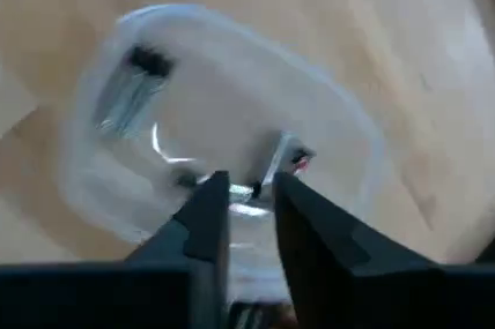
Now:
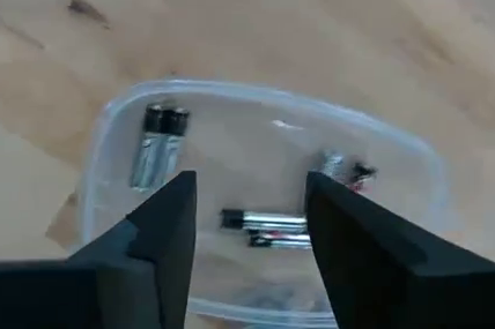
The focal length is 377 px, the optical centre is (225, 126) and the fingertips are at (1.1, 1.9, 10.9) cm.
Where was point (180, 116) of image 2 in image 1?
[166, 63]
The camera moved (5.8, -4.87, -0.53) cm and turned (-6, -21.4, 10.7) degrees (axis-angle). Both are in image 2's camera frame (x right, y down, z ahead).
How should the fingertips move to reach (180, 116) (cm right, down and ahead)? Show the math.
In image 1: (166, 63)
Lens distortion: small
Without the rotation = (166, 63) rotated by (6, 21.4, -10.7) degrees = (293, 20)
Parallax in x = 293 − 180 = 113 px
Pixels from centre = 293 − 225 = 68 px
Depth = (focal length × move right − pixels from centre × move ahead) ÷ parallax = (377 × 5.8 − 68 × (-0.53)) ÷ 113 = (2186.6 − (-36.04)) ÷ 113 = 2222.64 ÷ 113 = 19.7 cm
Right of the camera = (x − centre x) × depth ÷ focal length = (180 − 225) × 19.7 ÷ 377 = -2.4 cm
Down from the camera = (y − centre y) × depth ÷ focal length = (116 − 126) × 19.7 ÷ 377 = -0.5 cm
Offset = (right, down, depth) − fingertips = (-2.4, -0.5, 19.7) − (1.1, 1.9, 10.9) = (-3.5, -2.4, 8.8) cm
Between the fingers? no
